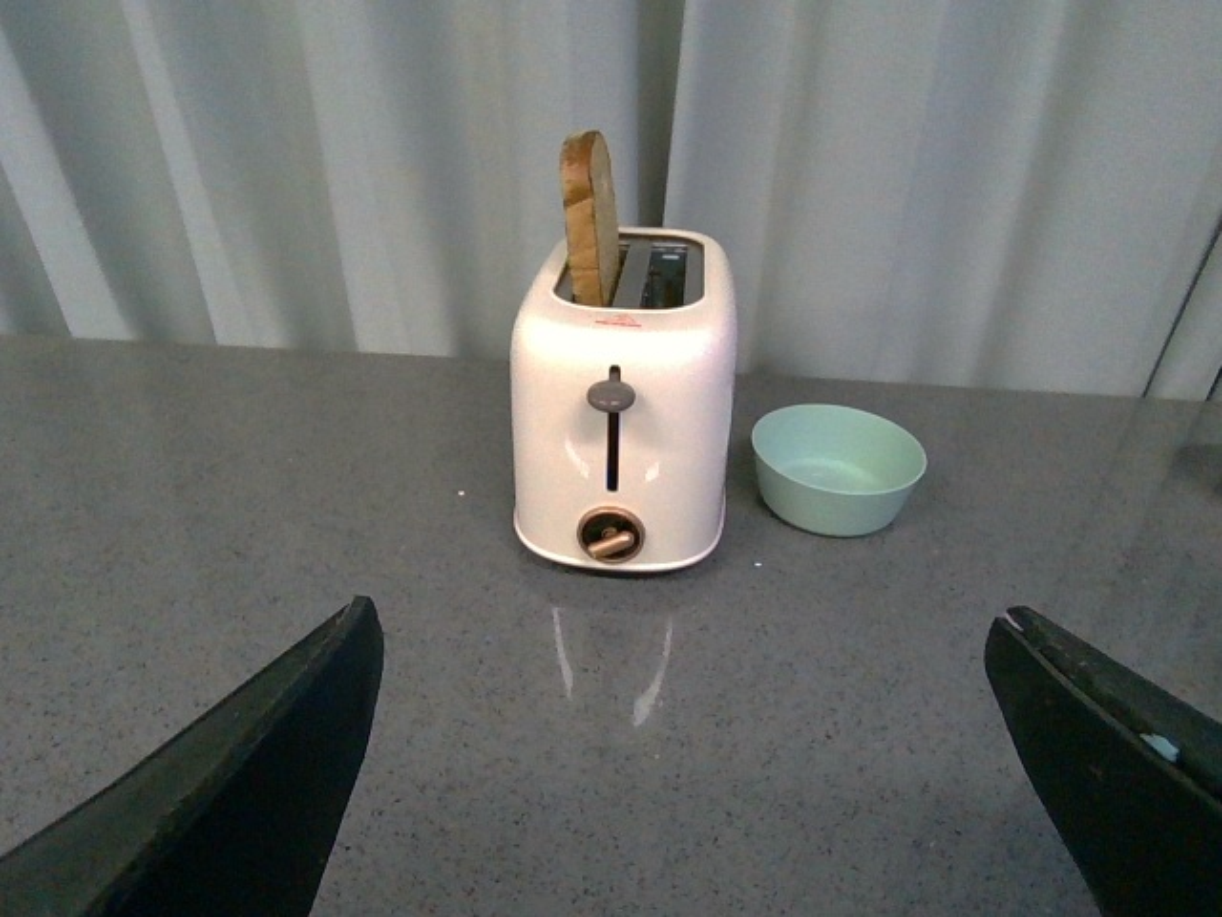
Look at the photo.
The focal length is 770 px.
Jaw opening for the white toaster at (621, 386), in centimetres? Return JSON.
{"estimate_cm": 12.0}
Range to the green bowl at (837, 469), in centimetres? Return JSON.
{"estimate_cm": 58.1}
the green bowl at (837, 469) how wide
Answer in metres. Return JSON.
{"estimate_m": 0.115}
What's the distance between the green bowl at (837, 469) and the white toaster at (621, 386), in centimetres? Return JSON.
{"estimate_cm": 26.3}
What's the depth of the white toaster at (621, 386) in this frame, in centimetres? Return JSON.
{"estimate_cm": 38.2}
